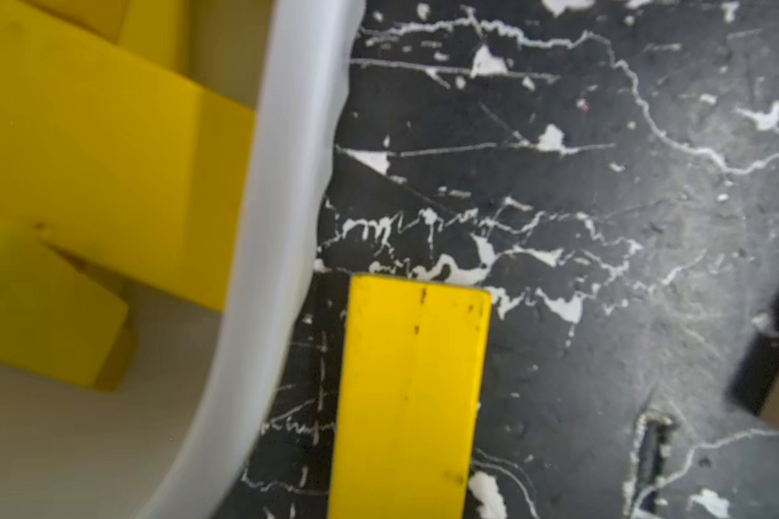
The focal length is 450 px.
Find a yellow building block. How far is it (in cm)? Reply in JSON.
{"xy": [407, 471], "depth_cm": 9.7}
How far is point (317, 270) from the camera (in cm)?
10.9
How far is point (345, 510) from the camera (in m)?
0.099
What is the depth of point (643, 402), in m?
0.107
